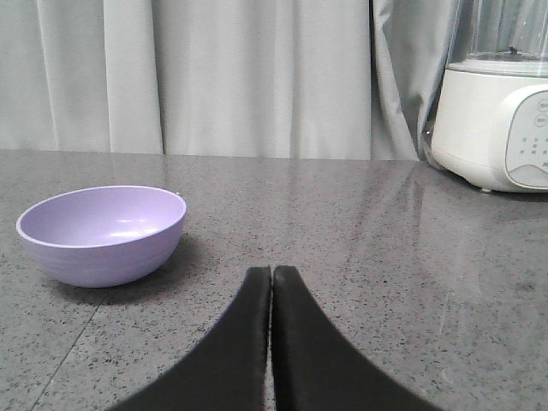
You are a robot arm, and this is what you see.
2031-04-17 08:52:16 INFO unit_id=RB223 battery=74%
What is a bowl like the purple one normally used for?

It is normally used for holding, mixing or serving food.

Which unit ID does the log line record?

RB223

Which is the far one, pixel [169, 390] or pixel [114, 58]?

pixel [114, 58]

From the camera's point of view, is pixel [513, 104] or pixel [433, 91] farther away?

pixel [433, 91]

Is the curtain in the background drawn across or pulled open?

It is drawn across most of the background.

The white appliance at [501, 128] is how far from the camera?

22.0 inches

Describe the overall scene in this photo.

A speckled grey countertop stretches away from the camera, with a bowl standing on the left and a white appliance with a clear upper part at the right edge. A pale curtain hangs across the background. A dark, pointed shape, probably part of the gripper, juts up from the bottom edge.

